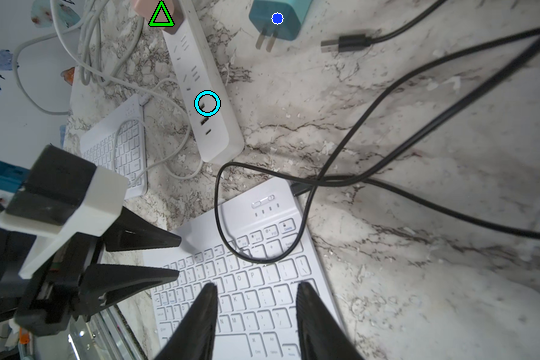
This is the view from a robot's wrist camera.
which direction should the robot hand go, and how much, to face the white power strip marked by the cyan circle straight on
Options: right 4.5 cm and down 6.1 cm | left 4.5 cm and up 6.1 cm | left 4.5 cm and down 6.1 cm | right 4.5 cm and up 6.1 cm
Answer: left 4.5 cm and up 6.1 cm
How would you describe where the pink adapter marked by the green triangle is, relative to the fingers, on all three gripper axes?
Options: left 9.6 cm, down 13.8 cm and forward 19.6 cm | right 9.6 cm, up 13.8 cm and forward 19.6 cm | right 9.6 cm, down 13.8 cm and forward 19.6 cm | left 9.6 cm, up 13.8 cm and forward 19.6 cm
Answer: left 9.6 cm, up 13.8 cm and forward 19.6 cm
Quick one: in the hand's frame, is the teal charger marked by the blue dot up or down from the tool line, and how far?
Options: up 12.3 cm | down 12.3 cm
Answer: up 12.3 cm
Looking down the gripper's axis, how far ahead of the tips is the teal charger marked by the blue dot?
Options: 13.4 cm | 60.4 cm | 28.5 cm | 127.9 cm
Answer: 13.4 cm
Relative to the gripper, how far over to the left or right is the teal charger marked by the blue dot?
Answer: right 1.9 cm
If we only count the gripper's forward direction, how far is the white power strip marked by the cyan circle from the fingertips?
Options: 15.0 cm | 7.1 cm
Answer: 15.0 cm
